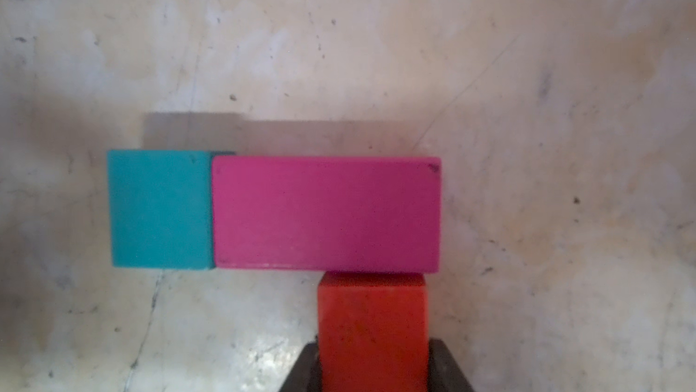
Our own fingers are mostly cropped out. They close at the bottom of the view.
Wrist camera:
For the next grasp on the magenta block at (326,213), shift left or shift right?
The magenta block at (326,213) is positioned to the gripper's left.

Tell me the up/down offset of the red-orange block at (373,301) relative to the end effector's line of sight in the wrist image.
From the hand camera's perspective, the red-orange block at (373,301) is offset from the gripper centerline by 1.1 inches up.

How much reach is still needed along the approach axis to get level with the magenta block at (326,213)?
Only counting the approach direction, the magenta block at (326,213) is forward of the fingertip plane by 0.3 inches.

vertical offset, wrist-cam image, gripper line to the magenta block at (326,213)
In the tool frame, the up-or-down offset from the tool line to the magenta block at (326,213) is 1.8 inches up.

